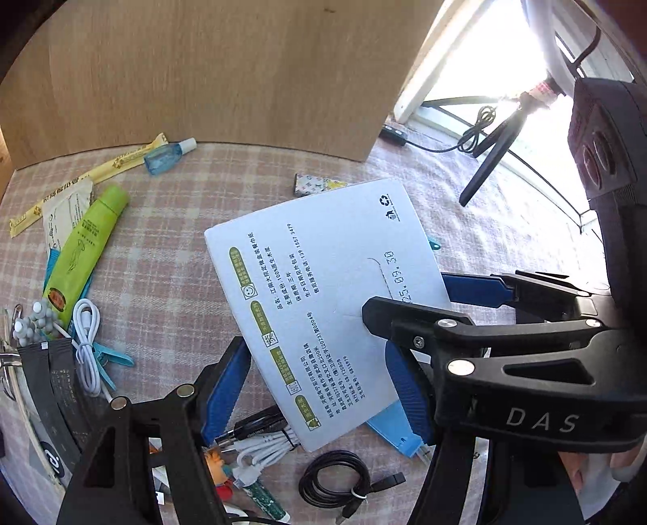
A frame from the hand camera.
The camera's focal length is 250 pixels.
[request] What depth does the camera see the spot at 426,344 at?
[reply] 0.085 m.
[request] Are the camera and the spot at 288,219 less than 0.06 m apart? Write 1 for yes and 0 for no.
[reply] 0
[request] The spot at 328,128 is how far from the camera?
[reply] 0.202 m.
[request] Judging from the image, how far is the spot at 426,344 from the spot at 294,387?
[reply] 0.065 m.
[request] How far is the spot at 294,387 from me, looking through this camera?
[reply] 0.111 m.
[request] Find which of the spot at 404,443 and the spot at 490,189 lies farther from the camera.
[reply] The spot at 490,189.
[request] what depth is the spot at 216,189 at
[reply] 0.165 m.
